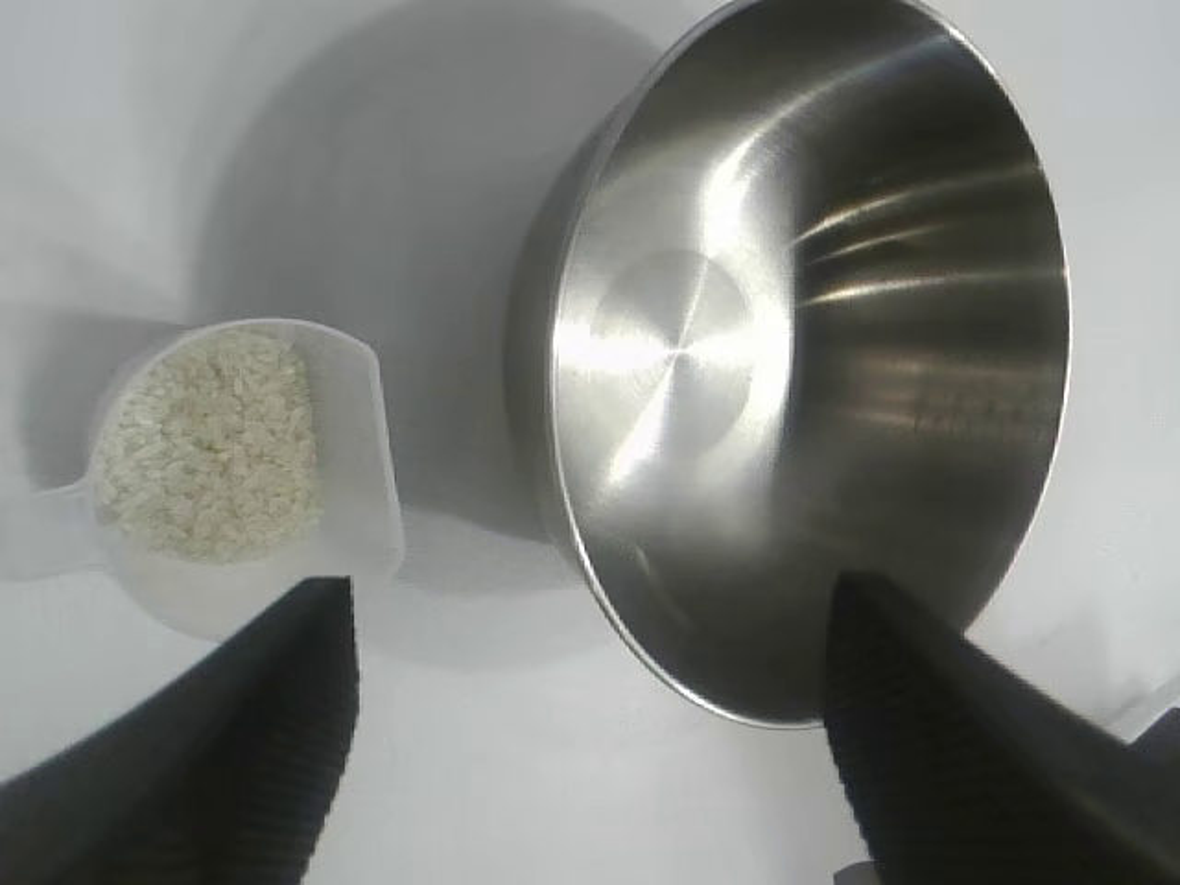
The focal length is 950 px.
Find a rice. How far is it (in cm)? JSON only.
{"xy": [207, 478], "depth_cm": 23.4}
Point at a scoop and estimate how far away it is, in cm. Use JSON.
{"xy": [50, 530], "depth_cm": 25.0}
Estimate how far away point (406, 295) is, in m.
0.29
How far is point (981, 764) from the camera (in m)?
0.08
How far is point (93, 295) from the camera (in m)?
0.24
